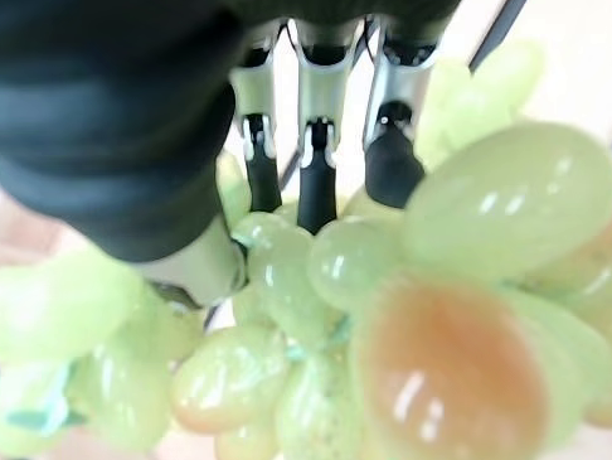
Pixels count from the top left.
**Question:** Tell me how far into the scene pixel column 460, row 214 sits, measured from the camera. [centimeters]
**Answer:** ~9 cm

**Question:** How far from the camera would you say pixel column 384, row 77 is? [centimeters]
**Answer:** ~12 cm

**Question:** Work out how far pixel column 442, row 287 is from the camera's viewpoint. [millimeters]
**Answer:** ~87 mm

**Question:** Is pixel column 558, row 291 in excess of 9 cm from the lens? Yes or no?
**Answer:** Yes

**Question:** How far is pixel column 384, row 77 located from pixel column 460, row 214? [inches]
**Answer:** ~2 in

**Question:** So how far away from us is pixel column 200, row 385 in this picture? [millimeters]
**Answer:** ~112 mm

